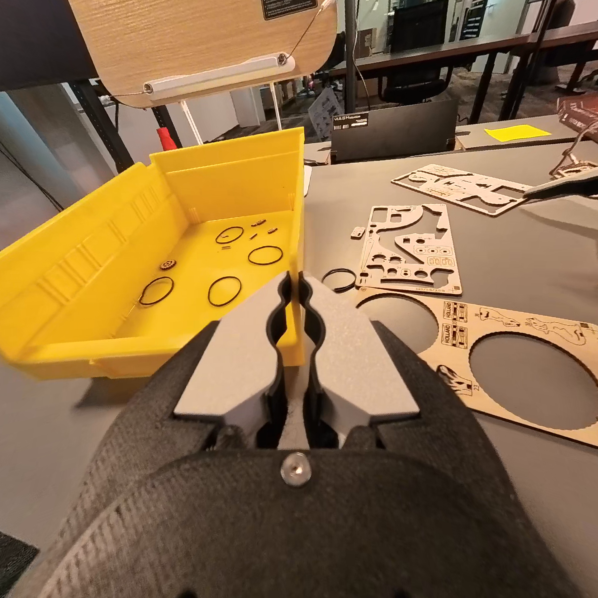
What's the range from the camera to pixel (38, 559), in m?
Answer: 0.140 metres or so.
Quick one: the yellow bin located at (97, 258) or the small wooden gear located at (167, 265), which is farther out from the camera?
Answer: It's the small wooden gear.
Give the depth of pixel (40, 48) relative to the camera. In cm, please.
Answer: Estimated at 87.0 centimetres.
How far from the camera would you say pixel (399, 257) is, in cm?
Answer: 26.2 centimetres, roughly.
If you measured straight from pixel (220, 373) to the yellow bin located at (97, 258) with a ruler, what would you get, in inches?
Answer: About 9.4 inches, straight-line.
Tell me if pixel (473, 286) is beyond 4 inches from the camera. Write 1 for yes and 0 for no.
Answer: 1
